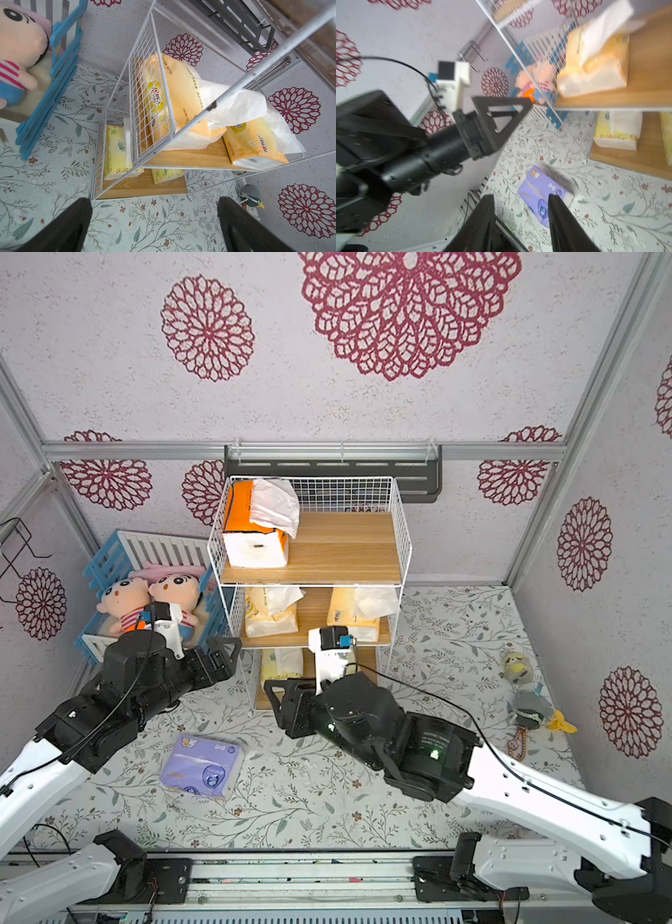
**How far ahead of the fingertips, along the gripper's axis, is the lavender pack located at x=540, y=188? Give it in cm. Round it.**
Around 23 centimetres forward.

**My fingers vs the lavender pack located at x=540, y=188: how far apart, left to right? Give it in cm. Round it.**
6 centimetres to the right, more or less.

